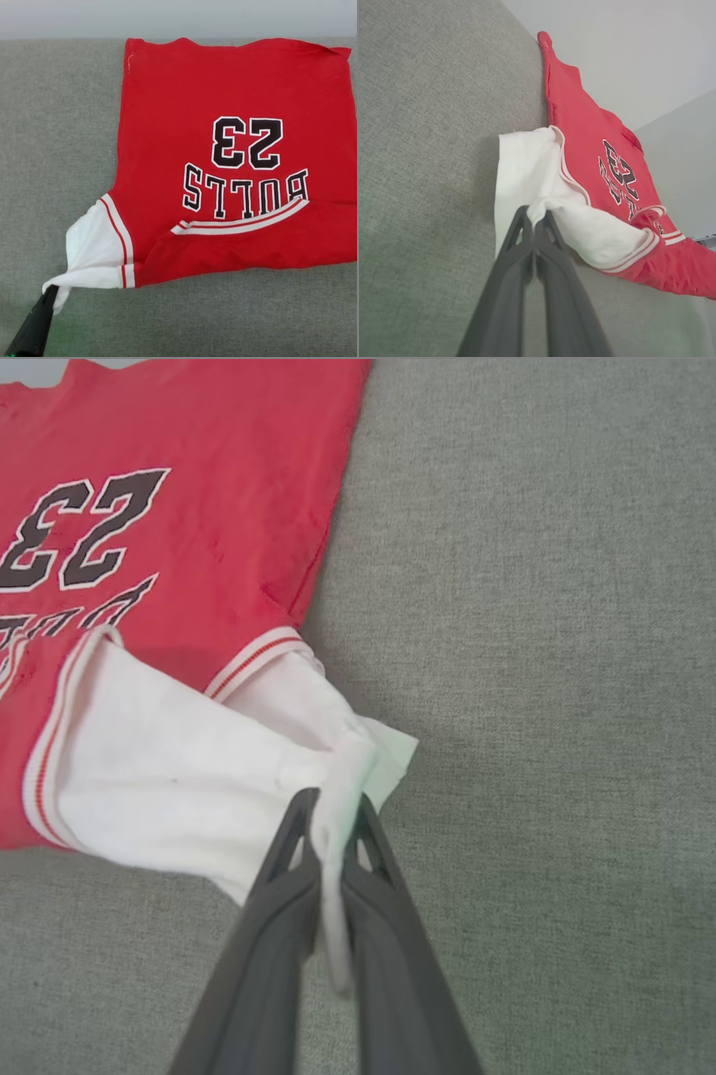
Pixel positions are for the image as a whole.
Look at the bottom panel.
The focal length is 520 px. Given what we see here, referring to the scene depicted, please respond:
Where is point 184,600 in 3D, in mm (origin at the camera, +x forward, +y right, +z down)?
(225, -77, -52)

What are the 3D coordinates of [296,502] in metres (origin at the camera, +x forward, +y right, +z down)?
(0.243, -0.029, -0.101)

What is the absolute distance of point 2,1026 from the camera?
0.681 feet

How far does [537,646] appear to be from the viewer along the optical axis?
19.8 cm

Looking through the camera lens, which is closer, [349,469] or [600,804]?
[600,804]

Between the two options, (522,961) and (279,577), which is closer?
(522,961)

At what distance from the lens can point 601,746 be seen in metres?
0.181

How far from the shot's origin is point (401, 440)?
0.250m

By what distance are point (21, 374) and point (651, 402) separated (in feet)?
2.042

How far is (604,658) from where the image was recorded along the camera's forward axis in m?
0.192

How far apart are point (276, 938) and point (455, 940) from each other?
123 mm

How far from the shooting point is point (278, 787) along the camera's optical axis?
5.11 inches

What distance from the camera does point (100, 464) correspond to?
0.295m

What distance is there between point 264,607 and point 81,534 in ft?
0.474

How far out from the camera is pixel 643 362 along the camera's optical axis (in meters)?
0.242

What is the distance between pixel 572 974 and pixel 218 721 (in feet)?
0.429

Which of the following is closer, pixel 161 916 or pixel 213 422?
pixel 161 916
